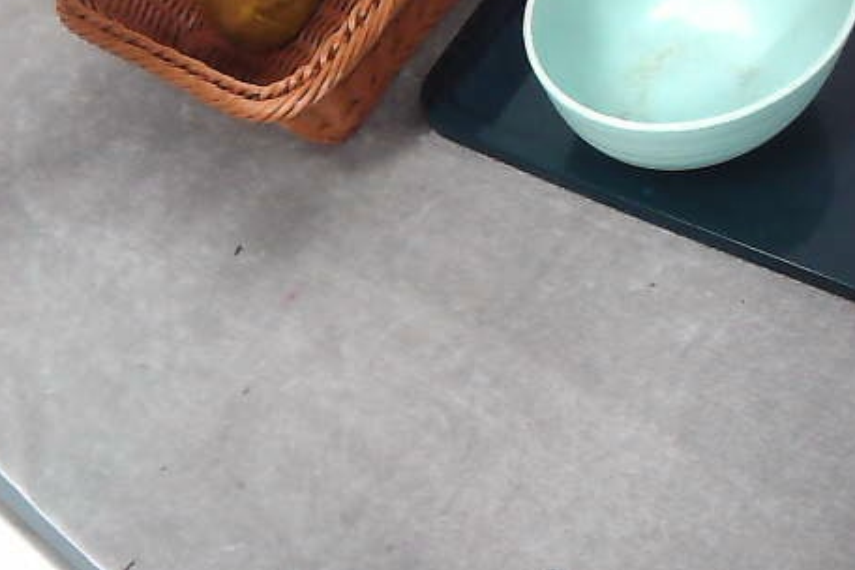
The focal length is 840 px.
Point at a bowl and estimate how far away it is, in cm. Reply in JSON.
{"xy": [675, 60], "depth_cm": 36.7}
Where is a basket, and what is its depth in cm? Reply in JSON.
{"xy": [126, 0], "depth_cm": 45.4}
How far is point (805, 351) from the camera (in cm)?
31.0
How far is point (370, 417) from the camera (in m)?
0.35
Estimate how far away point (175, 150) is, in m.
0.45
